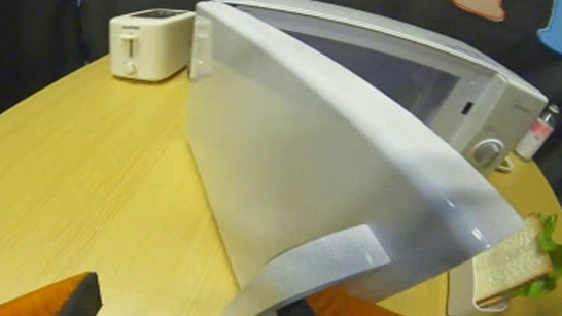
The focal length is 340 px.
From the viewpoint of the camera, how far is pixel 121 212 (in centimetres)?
32.3

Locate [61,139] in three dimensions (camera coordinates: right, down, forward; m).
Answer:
(-0.309, -0.032, 0.391)

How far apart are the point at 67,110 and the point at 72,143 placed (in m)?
0.108

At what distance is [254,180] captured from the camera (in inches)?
8.97

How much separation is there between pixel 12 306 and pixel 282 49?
0.637ft

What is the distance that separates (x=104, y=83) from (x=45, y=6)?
317 millimetres

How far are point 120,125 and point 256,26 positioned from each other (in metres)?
0.328

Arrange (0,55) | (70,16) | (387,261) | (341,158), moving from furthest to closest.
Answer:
(70,16) → (0,55) → (341,158) → (387,261)

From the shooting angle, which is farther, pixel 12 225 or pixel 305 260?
pixel 12 225

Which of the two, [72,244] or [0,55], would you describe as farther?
[0,55]

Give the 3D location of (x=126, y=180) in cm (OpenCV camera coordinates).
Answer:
(-18.6, 3.2, 36.5)

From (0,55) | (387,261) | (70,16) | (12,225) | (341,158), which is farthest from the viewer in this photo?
(70,16)

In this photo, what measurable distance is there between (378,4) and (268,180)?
2.019ft

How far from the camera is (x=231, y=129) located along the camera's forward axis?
0.874ft

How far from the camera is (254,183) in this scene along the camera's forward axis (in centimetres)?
22.9

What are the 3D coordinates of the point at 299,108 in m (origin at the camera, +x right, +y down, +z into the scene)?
(0.010, -0.028, 0.165)

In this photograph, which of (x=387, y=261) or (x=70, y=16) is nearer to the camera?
(x=387, y=261)

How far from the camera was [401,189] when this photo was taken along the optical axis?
0.108 metres

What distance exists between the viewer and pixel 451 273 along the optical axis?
0.350 metres

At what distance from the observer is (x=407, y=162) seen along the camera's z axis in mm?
108

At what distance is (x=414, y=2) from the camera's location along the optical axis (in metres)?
0.605

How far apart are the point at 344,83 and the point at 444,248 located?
0.093 metres

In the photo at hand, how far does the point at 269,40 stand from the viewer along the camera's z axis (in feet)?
0.646
